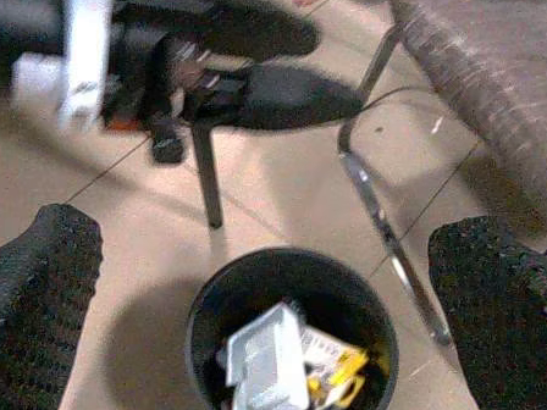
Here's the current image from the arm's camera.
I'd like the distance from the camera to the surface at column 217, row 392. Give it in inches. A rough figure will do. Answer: 27
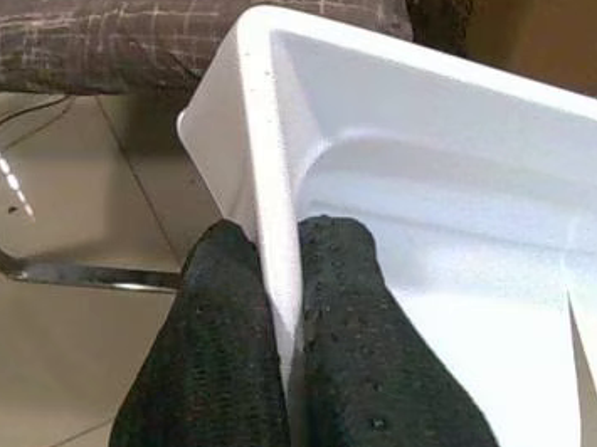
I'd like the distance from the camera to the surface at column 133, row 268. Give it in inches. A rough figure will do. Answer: 34
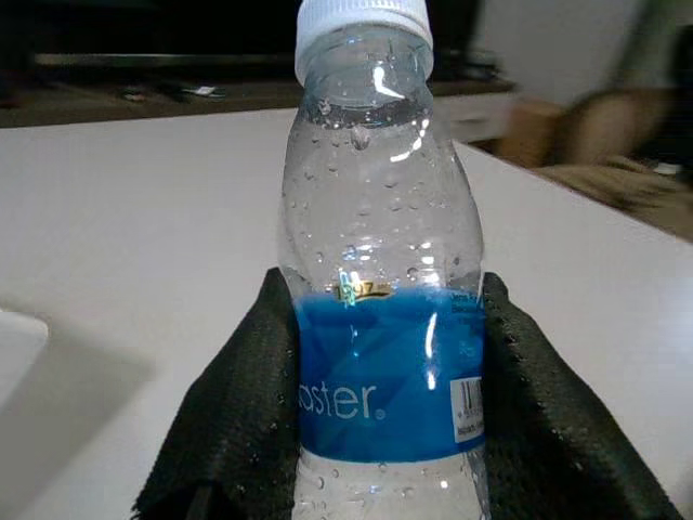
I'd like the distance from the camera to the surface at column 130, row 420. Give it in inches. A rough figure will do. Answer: 8
